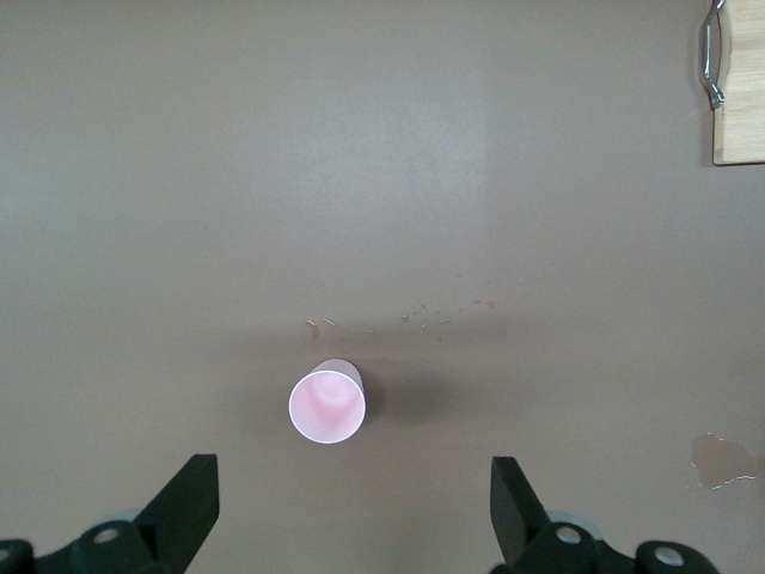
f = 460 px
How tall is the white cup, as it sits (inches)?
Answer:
approx. 3 inches
